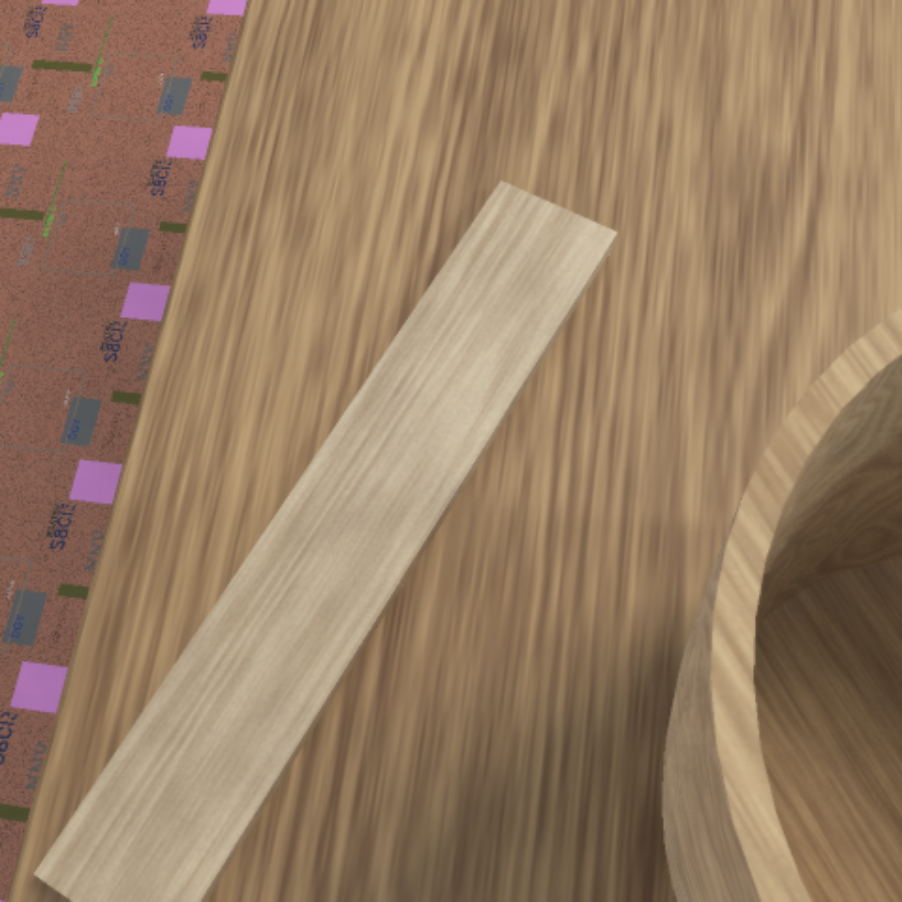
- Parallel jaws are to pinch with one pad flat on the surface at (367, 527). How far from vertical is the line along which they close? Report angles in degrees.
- 0°
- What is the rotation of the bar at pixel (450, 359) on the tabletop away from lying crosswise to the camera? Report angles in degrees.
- 60°
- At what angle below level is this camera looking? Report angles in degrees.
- 66°
